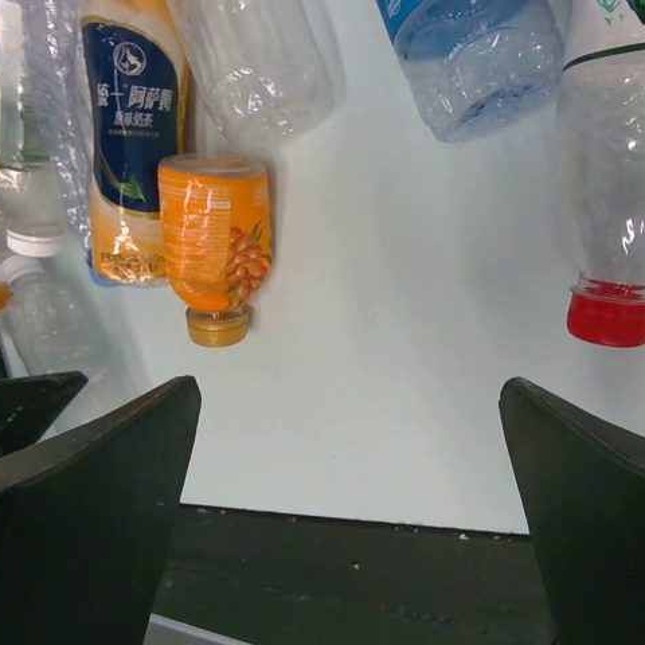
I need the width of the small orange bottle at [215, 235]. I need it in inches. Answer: To grasp the small orange bottle at [215, 235], the gripper must open about 2.5 in.
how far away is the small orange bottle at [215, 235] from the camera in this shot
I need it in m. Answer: The distance from the camera to the small orange bottle at [215, 235] is 0.305 m.
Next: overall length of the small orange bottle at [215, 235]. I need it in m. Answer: The length of the small orange bottle at [215, 235] is about 0.118 m.
